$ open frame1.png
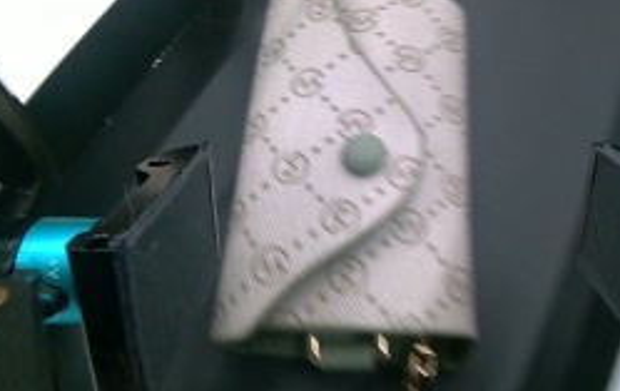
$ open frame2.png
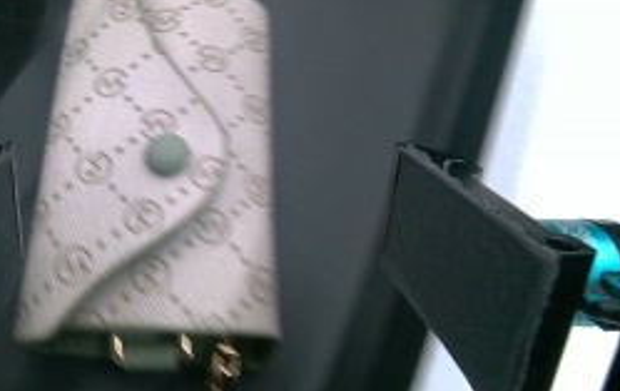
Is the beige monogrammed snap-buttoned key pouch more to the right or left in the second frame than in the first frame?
Left.
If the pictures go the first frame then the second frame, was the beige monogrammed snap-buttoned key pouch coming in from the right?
Yes.
